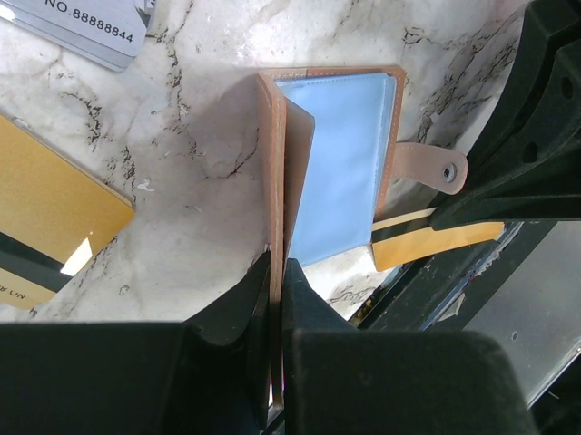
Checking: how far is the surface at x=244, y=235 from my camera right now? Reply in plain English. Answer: That's 18.3 cm.
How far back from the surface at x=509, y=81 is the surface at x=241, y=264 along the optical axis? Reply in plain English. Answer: 3.7 cm, approximately.
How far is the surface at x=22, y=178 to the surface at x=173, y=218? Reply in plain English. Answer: Roughly 5.7 cm.
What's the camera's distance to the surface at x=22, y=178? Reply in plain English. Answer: 12.4 cm from the camera.
